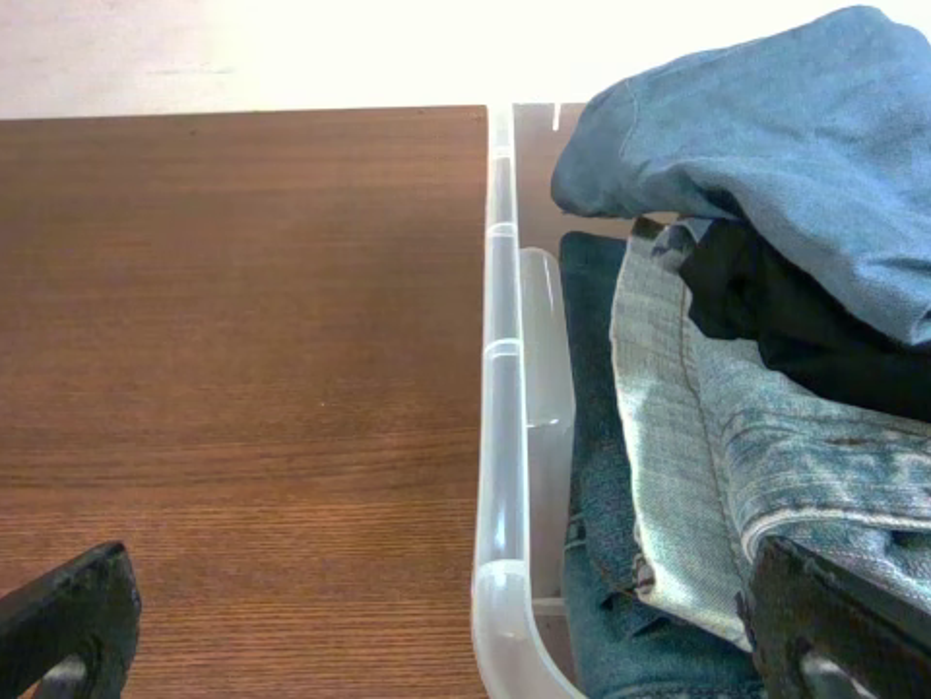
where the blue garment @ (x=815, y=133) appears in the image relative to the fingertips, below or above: Above.
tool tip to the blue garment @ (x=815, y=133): 0.181 meters.
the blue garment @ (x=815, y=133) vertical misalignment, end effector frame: Up 0.048 meters.
